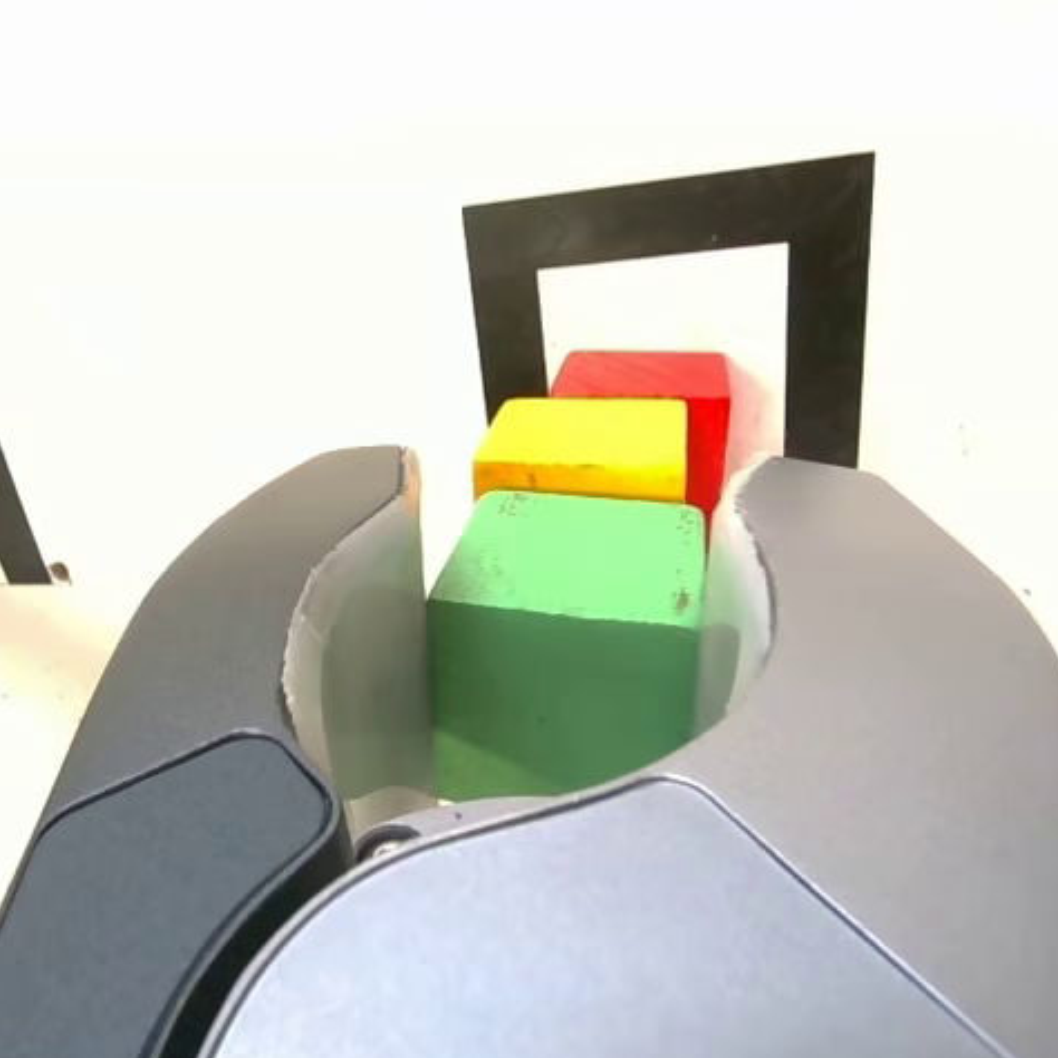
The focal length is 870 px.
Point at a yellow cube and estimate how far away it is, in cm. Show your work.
Location: (608, 447)
Opposite edges: (481, 447), (686, 451)
Size in pixels = √((686 − 481)² + (451 − 447)²) = 205 px
True size ≈ 3.9 cm
Depth = focal length × true size ÷ size in pixels = 870 × 3.9 ÷ 205 = 16.6 cm
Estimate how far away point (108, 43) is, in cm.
23.1
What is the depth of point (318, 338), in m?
0.251
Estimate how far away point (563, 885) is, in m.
0.057
